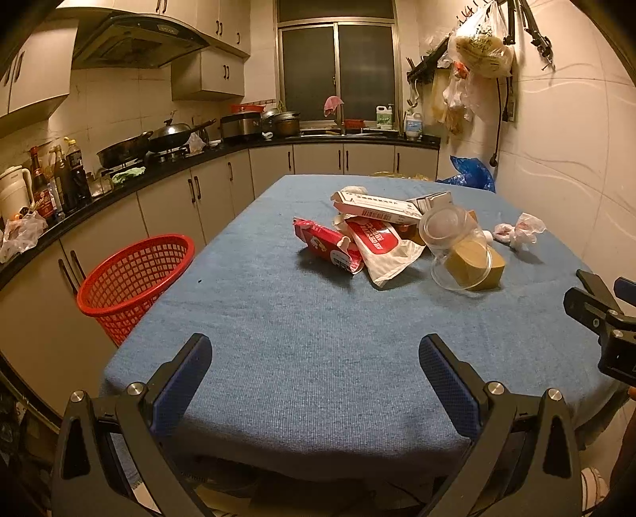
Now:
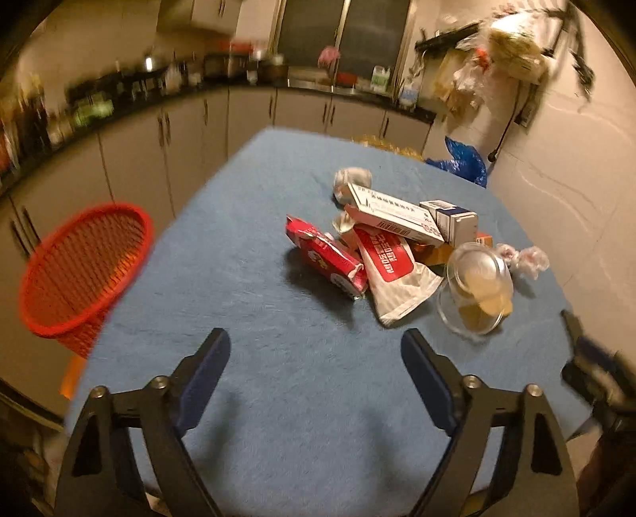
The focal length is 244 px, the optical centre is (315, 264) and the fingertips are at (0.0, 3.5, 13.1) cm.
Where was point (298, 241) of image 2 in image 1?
[302, 233]
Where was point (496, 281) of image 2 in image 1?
[467, 229]
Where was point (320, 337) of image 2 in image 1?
[322, 297]
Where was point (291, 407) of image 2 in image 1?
[296, 341]
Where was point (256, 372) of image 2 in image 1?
[270, 320]
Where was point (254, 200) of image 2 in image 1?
[273, 222]
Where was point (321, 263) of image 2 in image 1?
[321, 246]
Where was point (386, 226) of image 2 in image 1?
[369, 213]
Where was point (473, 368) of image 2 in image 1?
[470, 318]
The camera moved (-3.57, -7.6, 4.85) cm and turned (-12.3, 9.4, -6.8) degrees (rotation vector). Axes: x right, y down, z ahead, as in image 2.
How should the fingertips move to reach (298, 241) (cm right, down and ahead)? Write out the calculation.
Same point in image 1: (302, 233)
Lens distortion: small
Corrected for the turn = (302, 233) rotated by (12.3, -9.4, 6.8) degrees = (267, 172)
Shift in y = 172 - 241 = -69 px
Pixels from centre = 172 - 264 = -92 px
Depth = (focal length * move down - pixels from centre * move ahead) / shift = (244 * (-7.6) - (-92) * 4.85) / (-69) = (-1854.4 - (-446.2)) / (-69) = -1408.2 / (-69) = 20.4 cm
Right of the camera = (x - centre x) * depth / focal length = (298 - 315) * 20.4 / 244 = -1.4 cm
Down from the camera = (y - centre y) * depth / focal length = (241 - 264) * 20.4 / 244 = -1.9 cm
Offset = (right, down, depth) - fingertips = (-1.4, -1.9, 20.4) - (0.0, 3.5, 13.1) = (-1.4, -5.4, 7.3) cm
Would the fingertips close on that exact spot? no
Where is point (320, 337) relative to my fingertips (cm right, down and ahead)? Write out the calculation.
Same point in image 1: (322, 297)
Lens distortion: small
Corrected for the turn = (322, 297) rotated by (12.3, -9.4, 6.8) degrees = (281, 243)
Shift in y = 243 - 337 = -94 px
Pixels from centre = 243 - 264 = -21 px
Depth = (focal length * move down - pixels from centre * move ahead) / shift = (244 * (-7.6) - (-21) * 4.85) / (-94) = (-1854.4 - (-101.85)) / (-94) = -1752.55 / (-94) = 18.6 cm
Right of the camera ~ 0.3 cm
Down from the camera ~ 5.8 cm
Offset = (right, down, depth) - fingertips = (0.3, 5.8, 18.6) - (0.0, 3.5, 13.1) = (0.3, 2.3, 5.5) cm
Would the fingertips close on that exact spot? no
